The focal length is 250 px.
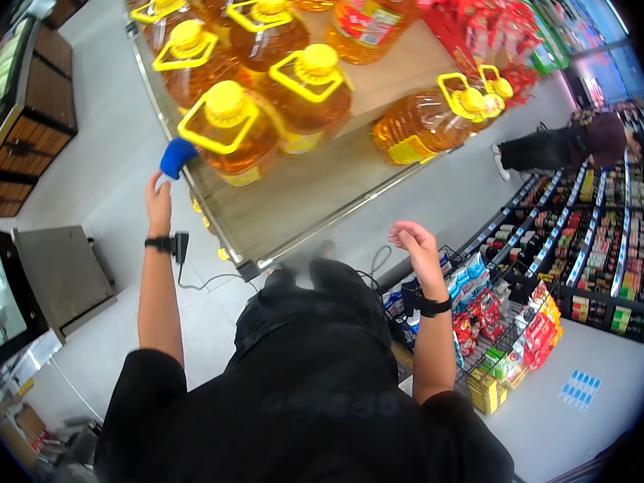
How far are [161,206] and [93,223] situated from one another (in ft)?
5.123

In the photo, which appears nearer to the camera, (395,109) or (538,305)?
(395,109)

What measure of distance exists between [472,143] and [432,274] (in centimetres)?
199.1

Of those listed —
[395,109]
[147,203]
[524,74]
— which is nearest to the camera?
[147,203]

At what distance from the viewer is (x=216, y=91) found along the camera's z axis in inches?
9.86

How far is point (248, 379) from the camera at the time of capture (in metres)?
0.271

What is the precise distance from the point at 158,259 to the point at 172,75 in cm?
34.3

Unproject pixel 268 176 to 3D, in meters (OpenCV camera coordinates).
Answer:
(-0.139, -0.170, 0.617)

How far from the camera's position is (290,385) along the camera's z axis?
0.263m

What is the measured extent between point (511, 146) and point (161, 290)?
241.4 cm

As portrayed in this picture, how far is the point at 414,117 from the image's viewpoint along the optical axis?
459 millimetres

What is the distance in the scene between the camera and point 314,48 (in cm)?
27.4

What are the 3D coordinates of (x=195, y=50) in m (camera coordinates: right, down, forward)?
(-0.200, -0.299, 0.262)

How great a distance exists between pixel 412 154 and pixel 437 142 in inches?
3.44

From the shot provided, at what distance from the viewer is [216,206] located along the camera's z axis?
22.42 inches

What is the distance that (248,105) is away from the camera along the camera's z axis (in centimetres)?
28.9

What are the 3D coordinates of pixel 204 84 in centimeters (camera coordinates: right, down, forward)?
(-22.4, -29.7, 36.1)

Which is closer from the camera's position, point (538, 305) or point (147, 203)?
point (147, 203)

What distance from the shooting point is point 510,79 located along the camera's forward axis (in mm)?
577

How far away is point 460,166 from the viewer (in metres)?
1.795

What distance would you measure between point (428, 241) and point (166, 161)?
62.7 centimetres

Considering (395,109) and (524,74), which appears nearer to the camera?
(395,109)

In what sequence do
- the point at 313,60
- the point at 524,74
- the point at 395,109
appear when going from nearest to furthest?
the point at 313,60
the point at 395,109
the point at 524,74
